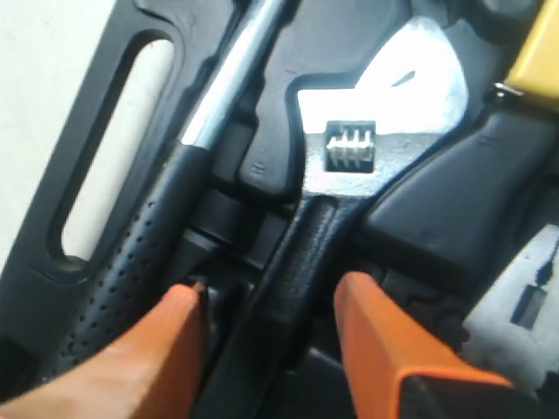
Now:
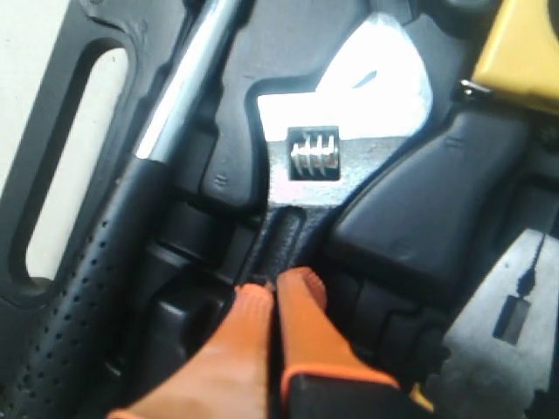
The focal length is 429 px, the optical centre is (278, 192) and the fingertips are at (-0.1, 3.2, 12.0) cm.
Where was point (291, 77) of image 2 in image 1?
[331, 73]
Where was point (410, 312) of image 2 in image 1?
[431, 299]
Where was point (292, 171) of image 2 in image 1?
[327, 162]
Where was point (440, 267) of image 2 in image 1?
[466, 255]
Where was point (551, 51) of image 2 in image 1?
out of view
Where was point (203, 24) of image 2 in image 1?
[251, 20]
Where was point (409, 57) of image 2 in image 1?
[447, 60]
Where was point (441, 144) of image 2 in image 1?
[474, 142]
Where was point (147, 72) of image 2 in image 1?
[193, 63]
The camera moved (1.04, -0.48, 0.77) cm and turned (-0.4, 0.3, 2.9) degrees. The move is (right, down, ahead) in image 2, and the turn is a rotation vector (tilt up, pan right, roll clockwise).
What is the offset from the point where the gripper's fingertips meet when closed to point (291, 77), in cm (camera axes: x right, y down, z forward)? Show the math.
Same point in image 1: (331, 73)
Lens distortion: small
Without the rotation = (331, 73) rotated by (0.4, -0.3, -2.9) degrees = (323, 67)
Shift in x = 323 − 291 = 32 px
Pixels from centre = 323 − 278 = 45 px
Depth = (focal length × move right − pixels from centre × move ahead) ÷ shift = (429 × 1.04 − 45 × 0.77) ÷ 32 = (446.16 − 34.65) ÷ 32 = 411.51 ÷ 32 = 12.9 cm
Right of the camera = (x − centre x) × depth ÷ focal length = (291 − 278) × 12.9 ÷ 429 = 0.4 cm
Down from the camera = (y − centre y) × depth ÷ focal length = (77 − 192) × 12.9 ÷ 429 = -3.5 cm
From the fingertips = (right, down, depth) − fingertips = (0.4, -3.5, 12.9) − (-0.1, 3.2, 12.0) = (0.5, -6.7, 0.9) cm
Is that point where the fingertips would close? no
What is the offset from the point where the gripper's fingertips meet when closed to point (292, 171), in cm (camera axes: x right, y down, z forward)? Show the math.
Same point in image 1: (327, 162)
Lens distortion: small
Without the rotation = (327, 162) rotated by (0.4, -0.3, -2.9) degrees = (323, 157)
Shift in x = 323 − 292 = 31 px
Pixels from centre = 323 − 278 = 45 px
Depth = (focal length × move right − pixels from centre × move ahead) ÷ shift = (429 × 1.04 − 45 × 0.77) ÷ 31 = (446.16 − 34.65) ÷ 31 = 411.51 ÷ 31 = 13.3 cm
Right of the camera = (x − centre x) × depth ÷ focal length = (292 − 278) × 13.3 ÷ 429 = 0.4 cm
Down from the camera = (y − centre y) × depth ÷ focal length = (171 − 192) × 13.3 ÷ 429 = -0.7 cm
From the fingertips = (right, down, depth) − fingertips = (0.4, -0.7, 13.3) − (-0.1, 3.2, 12.0) = (0.5, -3.9, 1.3) cm
Is that point where the fingertips would close? no
